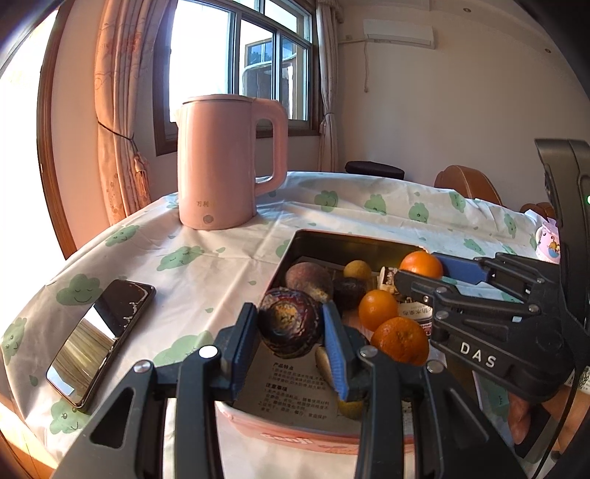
closer to camera: the kettle at pixel (225, 162) or the small yellow fruit at pixel (357, 270)? Use a full sentence. Answer: Comparing the kettle at pixel (225, 162) and the small yellow fruit at pixel (357, 270), the smaller distance from the camera belongs to the small yellow fruit.
how much deeper in the frame is the phone at pixel (103, 339) than the wrinkled dark fruit at pixel (290, 322)
Use a full sentence. Answer: Along the optical axis, the phone at pixel (103, 339) is offset behind the wrinkled dark fruit at pixel (290, 322) by 31 mm.
Depth to pixel (113, 296), please. Use a full sentence. Answer: The distance between the camera and pixel (113, 296) comes out to 191 mm.
Estimate how far from the lens the brown fruit at pixel (308, 281) is. Use a full sentence. Answer: Measured from the camera, the brown fruit at pixel (308, 281) is 169 mm away.
